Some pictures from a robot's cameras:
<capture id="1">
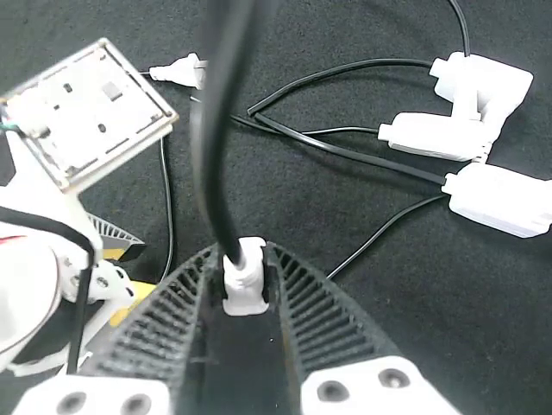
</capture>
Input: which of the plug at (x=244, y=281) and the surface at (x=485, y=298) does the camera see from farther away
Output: It's the surface at (x=485, y=298).
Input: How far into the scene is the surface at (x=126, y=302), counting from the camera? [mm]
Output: 161 mm, roughly.
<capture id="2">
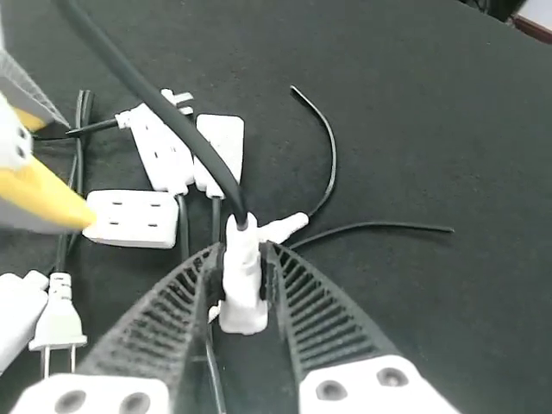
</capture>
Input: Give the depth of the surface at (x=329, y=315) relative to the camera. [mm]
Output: 97 mm.
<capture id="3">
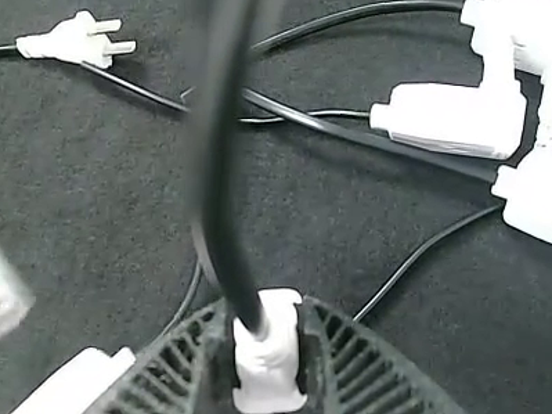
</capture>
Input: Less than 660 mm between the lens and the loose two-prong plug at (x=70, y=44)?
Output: yes
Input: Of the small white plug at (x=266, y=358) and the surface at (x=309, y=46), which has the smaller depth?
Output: That would be the small white plug at (x=266, y=358).
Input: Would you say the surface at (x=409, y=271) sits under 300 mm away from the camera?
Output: yes
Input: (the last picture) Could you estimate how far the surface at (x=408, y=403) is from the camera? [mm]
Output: I'd say 96 mm.
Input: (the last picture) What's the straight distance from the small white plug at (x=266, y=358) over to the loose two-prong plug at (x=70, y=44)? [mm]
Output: Roughly 201 mm in a straight line.
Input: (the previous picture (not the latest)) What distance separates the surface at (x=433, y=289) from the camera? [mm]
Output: About 242 mm.
